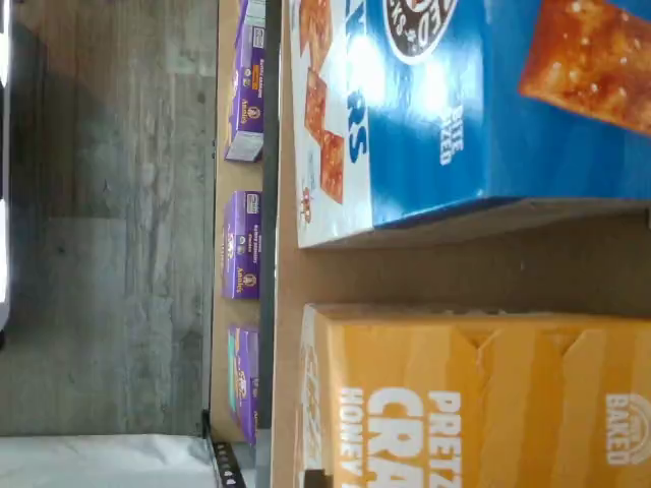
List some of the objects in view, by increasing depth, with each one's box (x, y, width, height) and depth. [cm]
1. blue cracker box: [288, 0, 363, 247]; 14.3 cm
2. purple snack box: [222, 191, 39, 108]; 77.5 cm
3. purple snack box: [235, 327, 23, 118]; 78.4 cm
4. purple snack box: [225, 23, 39, 139]; 81.3 cm

